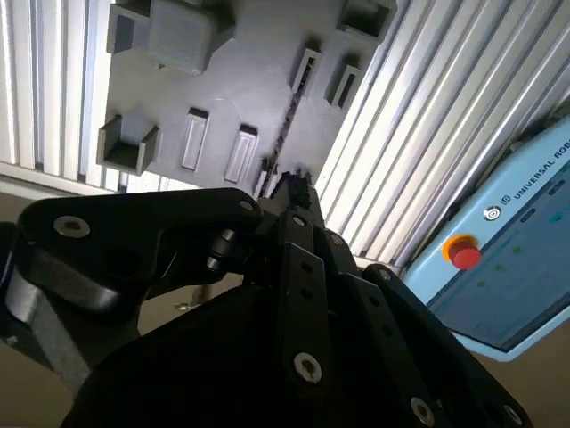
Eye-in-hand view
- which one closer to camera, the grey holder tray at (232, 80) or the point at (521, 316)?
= grey holder tray at (232, 80)
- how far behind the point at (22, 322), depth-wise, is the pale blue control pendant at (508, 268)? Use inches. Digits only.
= 12.9
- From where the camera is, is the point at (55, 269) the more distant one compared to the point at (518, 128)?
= no
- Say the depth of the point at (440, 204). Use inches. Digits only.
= 15.2
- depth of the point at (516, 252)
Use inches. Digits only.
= 15.2
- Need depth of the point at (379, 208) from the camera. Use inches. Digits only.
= 15.2
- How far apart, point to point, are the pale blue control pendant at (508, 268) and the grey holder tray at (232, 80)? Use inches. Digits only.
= 14.2
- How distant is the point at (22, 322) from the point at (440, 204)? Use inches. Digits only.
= 15.3
